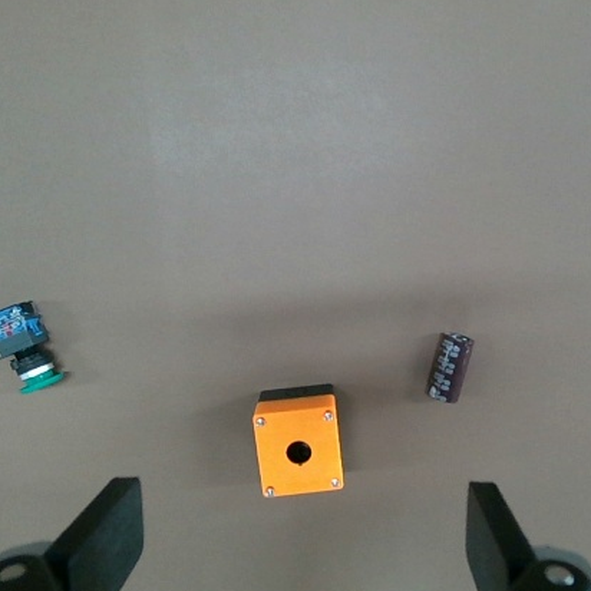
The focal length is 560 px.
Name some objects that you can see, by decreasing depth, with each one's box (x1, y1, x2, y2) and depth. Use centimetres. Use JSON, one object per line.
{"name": "black cylindrical capacitor", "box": [426, 333, 473, 403], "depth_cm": 51.7}
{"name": "orange box", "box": [252, 384, 344, 498], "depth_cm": 48.0}

